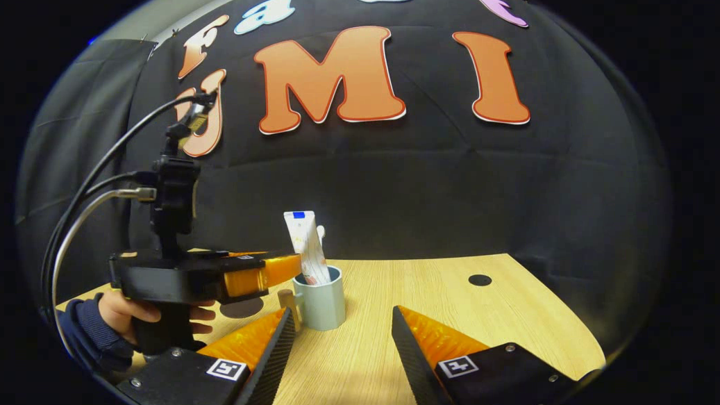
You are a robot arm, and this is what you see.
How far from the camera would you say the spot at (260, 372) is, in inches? Looks like 2.4 inches.
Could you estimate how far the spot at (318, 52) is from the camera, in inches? Somewhere near 16.2 inches.
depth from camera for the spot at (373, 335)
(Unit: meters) It's about 0.270 meters away.
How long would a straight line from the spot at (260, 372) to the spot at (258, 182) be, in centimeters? Just about 55.8 centimeters.
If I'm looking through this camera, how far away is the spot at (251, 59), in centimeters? Approximately 43.1 centimeters.
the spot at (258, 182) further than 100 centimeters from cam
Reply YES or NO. NO
